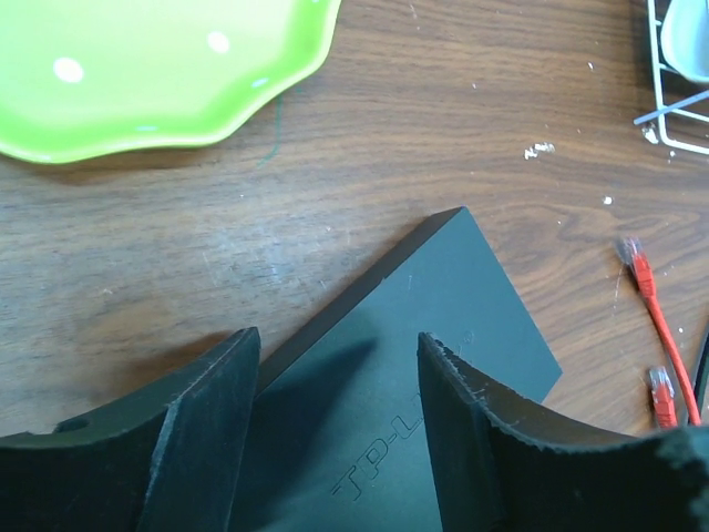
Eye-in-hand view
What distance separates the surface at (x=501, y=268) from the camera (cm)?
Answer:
19.6
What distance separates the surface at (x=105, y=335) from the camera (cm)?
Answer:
14.3
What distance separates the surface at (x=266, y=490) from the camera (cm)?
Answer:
13.9
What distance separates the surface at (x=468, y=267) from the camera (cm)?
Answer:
18.6
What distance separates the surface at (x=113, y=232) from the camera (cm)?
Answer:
14.6
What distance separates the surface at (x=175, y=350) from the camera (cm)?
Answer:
15.3
